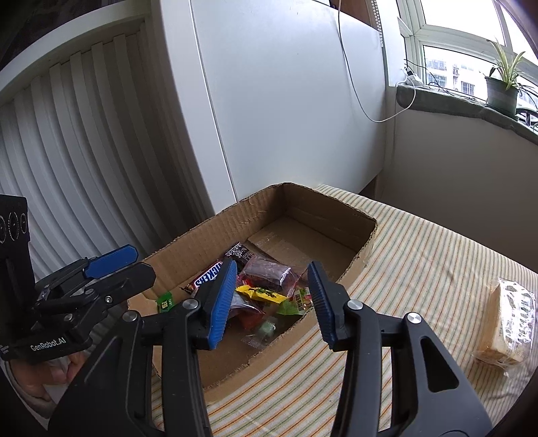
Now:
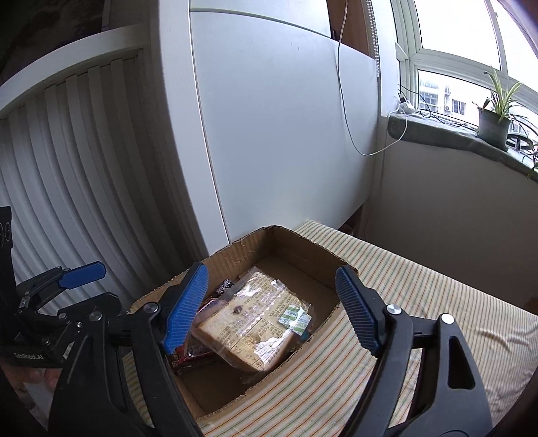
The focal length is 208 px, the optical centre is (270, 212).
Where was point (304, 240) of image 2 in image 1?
[318, 196]
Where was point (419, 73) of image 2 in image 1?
[425, 48]
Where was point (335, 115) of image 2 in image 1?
[341, 78]
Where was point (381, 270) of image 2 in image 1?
[400, 229]
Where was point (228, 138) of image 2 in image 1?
[232, 91]
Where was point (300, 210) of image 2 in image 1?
[311, 173]
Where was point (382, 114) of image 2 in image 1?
[390, 84]
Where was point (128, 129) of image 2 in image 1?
[132, 98]
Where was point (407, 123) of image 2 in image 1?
[415, 91]
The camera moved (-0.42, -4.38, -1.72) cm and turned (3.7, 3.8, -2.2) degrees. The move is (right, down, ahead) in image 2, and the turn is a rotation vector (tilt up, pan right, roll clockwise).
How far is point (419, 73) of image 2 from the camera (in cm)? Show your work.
In image 1: (425, 48)
Lens distortion: too large to triangulate
Estimated depth ≈ 83.2 cm
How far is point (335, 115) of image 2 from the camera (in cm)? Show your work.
In image 1: (341, 78)
Lens distortion: too large to triangulate
Estimated depth ≈ 40.0 cm
